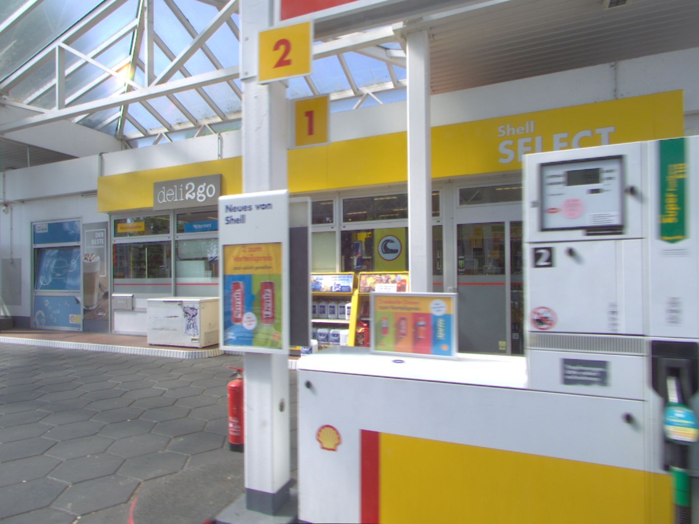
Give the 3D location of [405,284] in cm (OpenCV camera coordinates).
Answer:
(87, 34, 674)

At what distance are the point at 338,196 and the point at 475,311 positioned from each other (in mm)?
3103

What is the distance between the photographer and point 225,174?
8.53 meters

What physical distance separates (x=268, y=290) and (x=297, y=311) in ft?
0.78

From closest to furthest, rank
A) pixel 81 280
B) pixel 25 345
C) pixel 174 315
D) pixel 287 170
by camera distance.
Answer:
pixel 287 170
pixel 174 315
pixel 25 345
pixel 81 280

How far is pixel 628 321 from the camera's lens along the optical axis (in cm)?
168

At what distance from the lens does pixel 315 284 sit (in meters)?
2.60

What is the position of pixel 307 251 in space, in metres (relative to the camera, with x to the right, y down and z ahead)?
(-0.26, -0.06, 2.58)

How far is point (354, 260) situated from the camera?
25.6 feet

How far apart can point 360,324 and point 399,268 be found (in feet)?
4.26

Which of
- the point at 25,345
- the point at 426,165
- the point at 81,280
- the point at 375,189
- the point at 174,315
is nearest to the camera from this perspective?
the point at 426,165

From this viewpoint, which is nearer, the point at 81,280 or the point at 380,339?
the point at 380,339

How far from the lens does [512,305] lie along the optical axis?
6.85 m

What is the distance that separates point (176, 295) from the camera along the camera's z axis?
365 inches

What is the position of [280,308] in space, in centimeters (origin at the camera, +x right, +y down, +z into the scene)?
(-38, 25, 235)

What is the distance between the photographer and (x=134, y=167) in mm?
9671

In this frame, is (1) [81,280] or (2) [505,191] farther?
(1) [81,280]

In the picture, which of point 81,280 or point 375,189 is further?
point 81,280

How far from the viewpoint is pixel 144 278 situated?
380 inches

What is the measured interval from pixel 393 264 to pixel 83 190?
26.1 feet

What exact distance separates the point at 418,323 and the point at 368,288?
3.30ft

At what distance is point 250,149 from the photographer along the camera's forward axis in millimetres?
2512

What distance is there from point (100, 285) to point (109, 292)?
390mm
